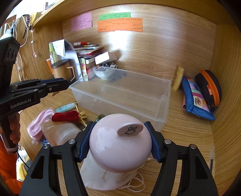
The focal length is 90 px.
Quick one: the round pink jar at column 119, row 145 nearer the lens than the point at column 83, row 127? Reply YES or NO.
YES

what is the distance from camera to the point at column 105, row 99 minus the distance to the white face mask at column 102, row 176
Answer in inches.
3.4 inches

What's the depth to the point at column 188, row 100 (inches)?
8.5 inches

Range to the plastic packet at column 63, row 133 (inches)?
5.5 inches

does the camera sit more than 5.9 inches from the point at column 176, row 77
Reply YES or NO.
YES

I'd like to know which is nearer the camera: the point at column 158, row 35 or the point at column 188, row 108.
the point at column 188, row 108

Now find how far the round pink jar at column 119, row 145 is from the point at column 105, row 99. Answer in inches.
5.2 inches

